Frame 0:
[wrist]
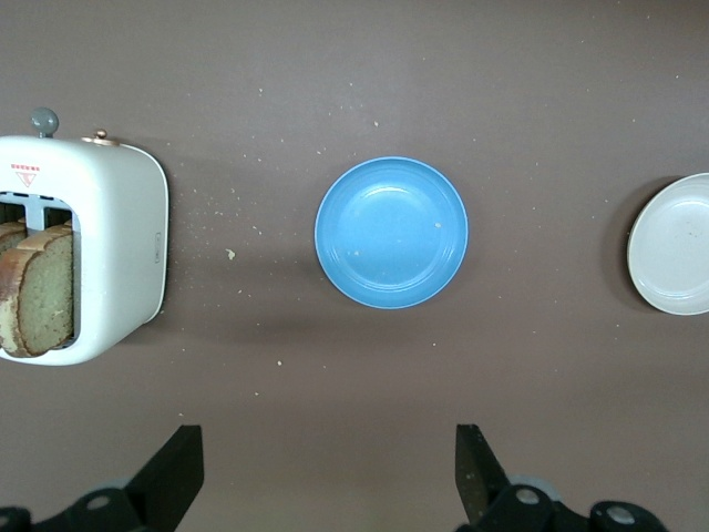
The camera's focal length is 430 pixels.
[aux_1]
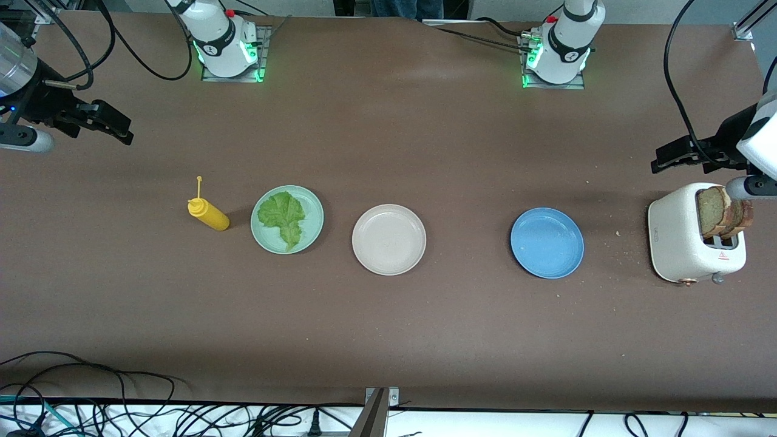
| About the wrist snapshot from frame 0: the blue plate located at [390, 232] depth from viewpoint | 0.57 m |
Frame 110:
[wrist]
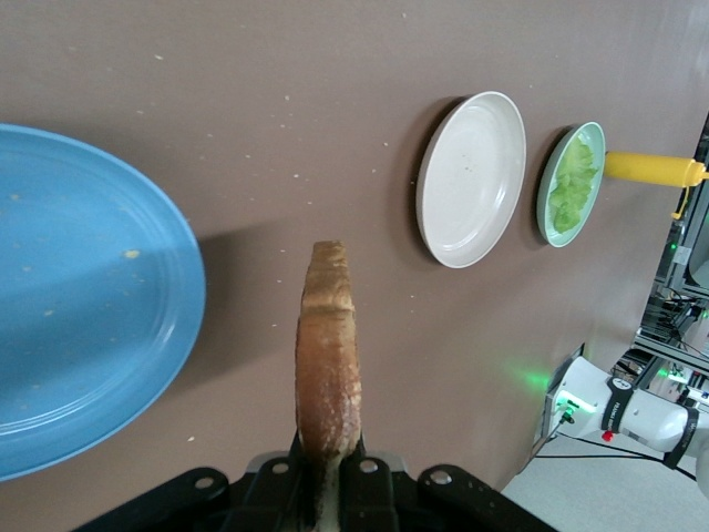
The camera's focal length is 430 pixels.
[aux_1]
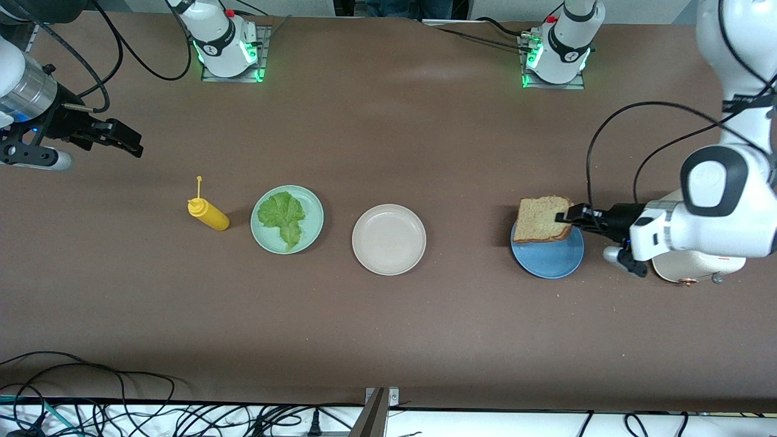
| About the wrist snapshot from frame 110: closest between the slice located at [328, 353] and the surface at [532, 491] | the slice located at [328, 353] |
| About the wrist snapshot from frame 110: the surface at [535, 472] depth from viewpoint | 1.10 m |
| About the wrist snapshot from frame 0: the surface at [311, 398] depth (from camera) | 0.62 m |
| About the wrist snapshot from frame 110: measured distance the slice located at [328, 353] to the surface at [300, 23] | 0.28 m |
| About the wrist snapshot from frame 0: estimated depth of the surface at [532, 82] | 0.54 m |
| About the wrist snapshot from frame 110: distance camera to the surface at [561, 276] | 0.84 m |
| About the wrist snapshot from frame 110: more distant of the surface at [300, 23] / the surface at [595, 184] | the surface at [595, 184] |
